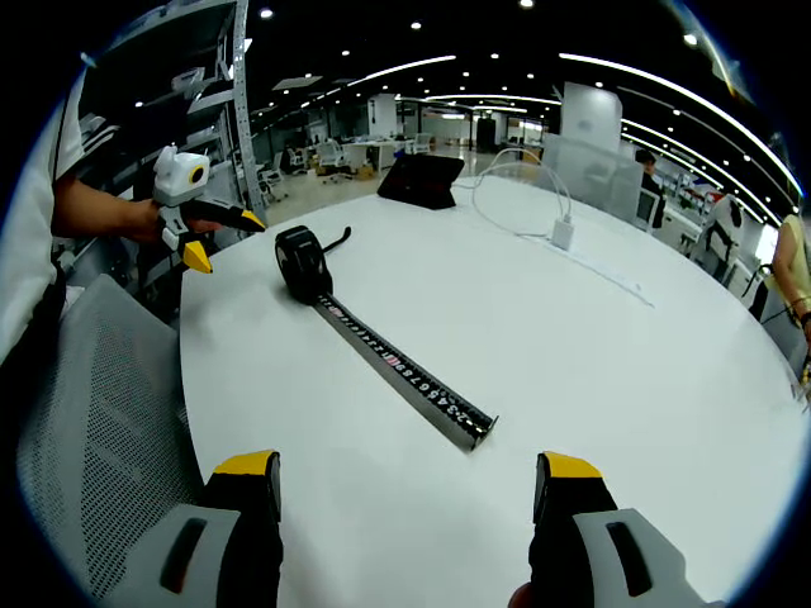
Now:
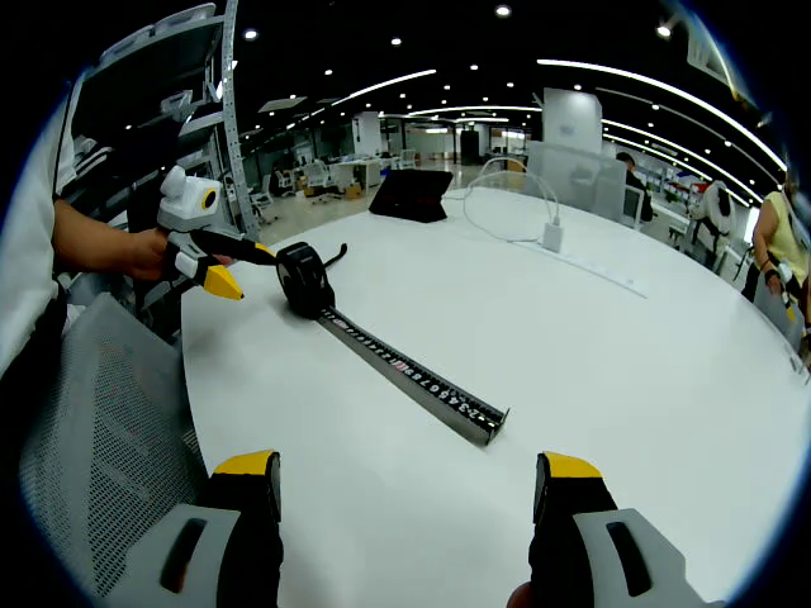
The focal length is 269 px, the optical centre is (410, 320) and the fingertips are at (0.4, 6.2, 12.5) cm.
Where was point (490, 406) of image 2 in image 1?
[479, 411]
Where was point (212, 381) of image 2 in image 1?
[206, 363]
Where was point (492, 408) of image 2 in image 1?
[481, 413]
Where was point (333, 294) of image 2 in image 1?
[331, 280]
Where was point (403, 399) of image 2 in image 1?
[393, 396]
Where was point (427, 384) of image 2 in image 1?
[417, 382]
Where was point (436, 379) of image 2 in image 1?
[427, 377]
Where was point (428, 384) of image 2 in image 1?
[419, 382]
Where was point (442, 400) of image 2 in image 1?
[431, 401]
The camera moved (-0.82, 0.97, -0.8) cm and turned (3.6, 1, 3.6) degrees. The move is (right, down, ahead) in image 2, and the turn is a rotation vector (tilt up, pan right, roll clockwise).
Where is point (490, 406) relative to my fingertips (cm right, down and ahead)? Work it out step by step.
In image 1: (479, 411)
Lens distortion: small
With the camera's turn undone = (479, 411) rotated by (-3.6, -1, -3.6) degrees = (482, 425)
Parallax in y = 425 − 406 = 19 px
Pixels from centre = 425 − 320 = 105 px
Depth = (focal length × move down − pixels from centre × move ahead) / parallax = (269 × 0.97 − 105 × (-0.8)) / 19 = (260.93 − (-84)) / 19 = 344.93 / 19 = 18.2 cm
Right of the camera ≈ 5.8 cm
Down from the camera ≈ 6.2 cm
From the fingertips = (right, down, depth) − fingertips = (5.8, 6.2, 18.2) − (0.4, 6.2, 12.5) = (5.4, 0.0, 5.7) cm
Is that point where the fingertips would close? no
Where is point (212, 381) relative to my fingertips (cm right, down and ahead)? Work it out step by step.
In image 1: (206, 363)
Lens distortion: too large to triangulate
Estimated depth ≈ 23.6 cm
Right of the camera ≈ -22.3 cm
Down from the camera ≈ 6.9 cm
From the fingertips = (right, down, depth) − fingertips = (-22.3, 6.9, 23.6) − (0.4, 6.2, 12.5) = (-22.7, 0.7, 11.1) cm
Is that point where the fingertips would close? no
